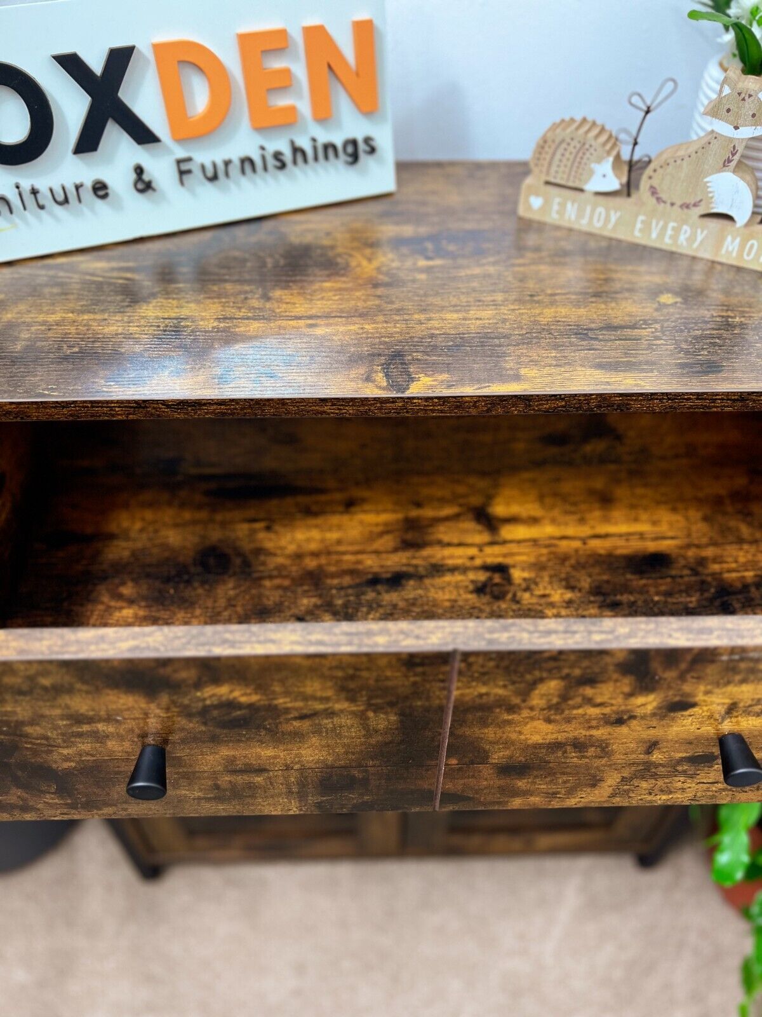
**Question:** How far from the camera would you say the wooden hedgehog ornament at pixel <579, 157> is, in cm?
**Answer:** 77.0cm.

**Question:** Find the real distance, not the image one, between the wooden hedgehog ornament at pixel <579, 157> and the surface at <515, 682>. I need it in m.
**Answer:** 0.389m.

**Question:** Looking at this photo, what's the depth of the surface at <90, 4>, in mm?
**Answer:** 691mm.

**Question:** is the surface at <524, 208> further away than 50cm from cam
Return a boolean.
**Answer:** True

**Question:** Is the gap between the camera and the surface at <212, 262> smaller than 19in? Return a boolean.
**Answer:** False

